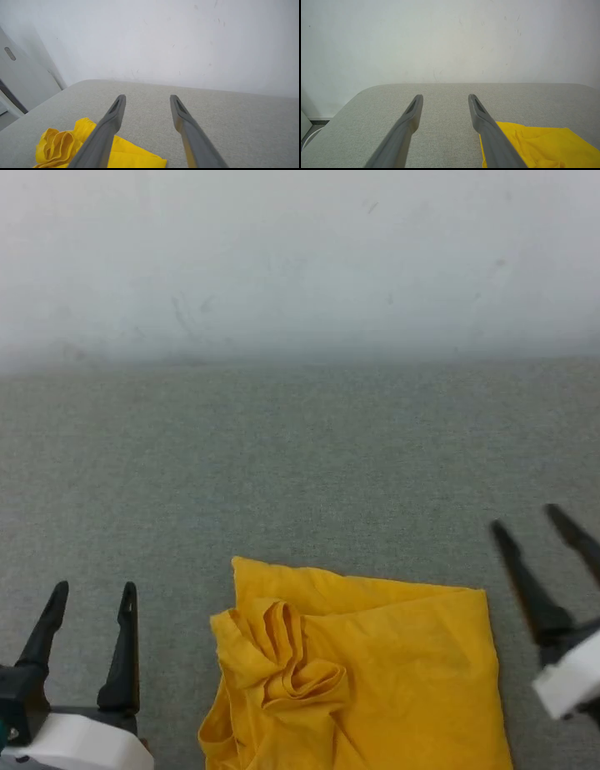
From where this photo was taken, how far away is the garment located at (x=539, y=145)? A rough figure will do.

Around 21 cm.

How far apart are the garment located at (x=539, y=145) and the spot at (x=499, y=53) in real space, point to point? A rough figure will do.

roughly 48 cm

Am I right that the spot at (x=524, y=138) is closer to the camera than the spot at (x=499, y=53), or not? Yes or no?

yes

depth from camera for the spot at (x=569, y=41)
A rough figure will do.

The camera is 59 cm from the spot at (x=569, y=41).

